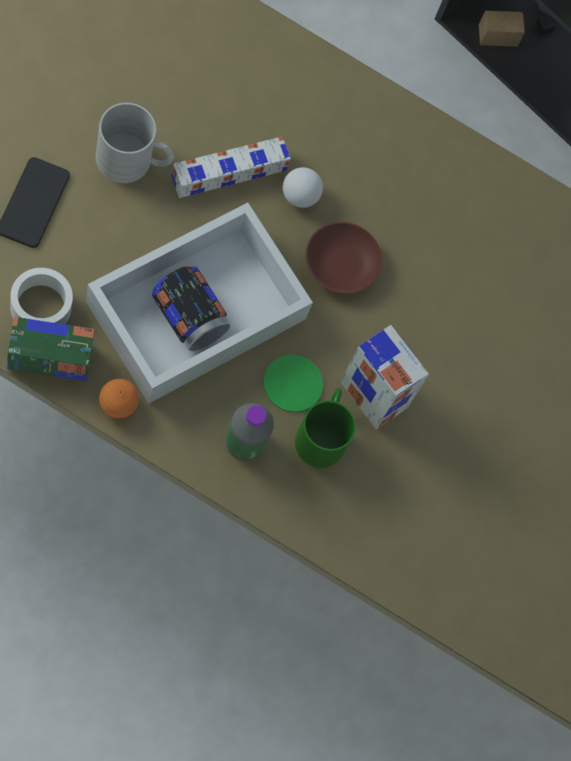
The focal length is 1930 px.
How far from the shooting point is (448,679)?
3.710m

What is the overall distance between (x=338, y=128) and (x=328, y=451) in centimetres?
61.5

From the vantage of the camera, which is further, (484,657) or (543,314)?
(543,314)

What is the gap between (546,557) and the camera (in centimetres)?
309.4

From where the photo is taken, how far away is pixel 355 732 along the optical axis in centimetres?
364.9

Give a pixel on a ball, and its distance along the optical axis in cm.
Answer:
(302, 187), 318.1 cm

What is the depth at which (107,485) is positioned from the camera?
12.273 feet

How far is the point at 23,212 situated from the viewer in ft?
10.348

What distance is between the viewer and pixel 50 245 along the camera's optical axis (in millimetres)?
3150

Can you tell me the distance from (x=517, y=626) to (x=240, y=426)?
54.4cm

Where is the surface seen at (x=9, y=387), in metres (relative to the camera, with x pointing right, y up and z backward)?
(-0.541, -0.014, -3.779)

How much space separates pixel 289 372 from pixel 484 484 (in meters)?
0.364

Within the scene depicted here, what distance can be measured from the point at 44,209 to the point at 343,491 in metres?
0.673

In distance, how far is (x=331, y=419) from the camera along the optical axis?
310.1 cm

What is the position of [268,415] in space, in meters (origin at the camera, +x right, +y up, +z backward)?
(-0.026, -0.055, -2.993)

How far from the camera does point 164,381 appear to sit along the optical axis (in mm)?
3020

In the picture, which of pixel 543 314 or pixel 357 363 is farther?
pixel 543 314
